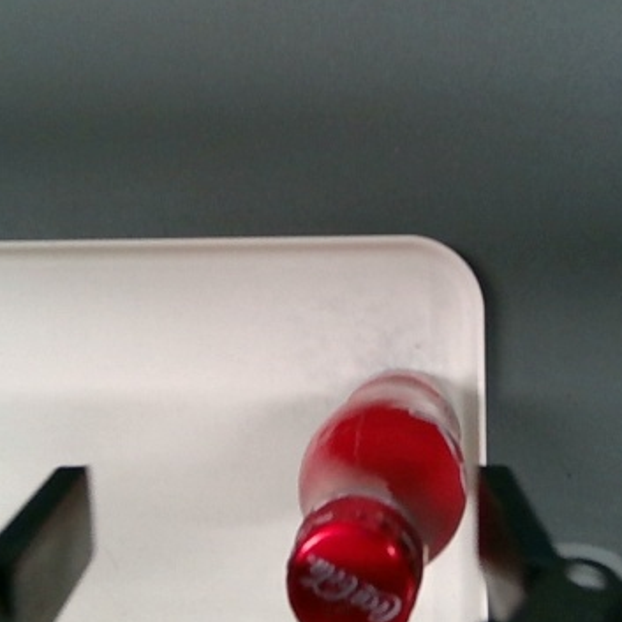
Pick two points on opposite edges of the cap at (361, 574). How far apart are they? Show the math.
True size ≈ 2.7 cm
Endpoints: (293, 552), (415, 593)
Size in pixels = √((415 − 293)² + (593 − 552)²) = 129 px
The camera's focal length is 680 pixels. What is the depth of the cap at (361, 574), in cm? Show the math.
Depth = focal length × true size ÷ size in pixels = 680 × 2.7 ÷ 129 = 14.2 cm
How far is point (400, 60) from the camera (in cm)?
33.3
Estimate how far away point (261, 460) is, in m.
0.326
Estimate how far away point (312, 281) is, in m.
0.330
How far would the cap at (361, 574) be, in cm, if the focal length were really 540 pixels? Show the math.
Depth = focal length × true size ÷ size in pixels = 540 × 2.7 ÷ 129 = 11.3 cm
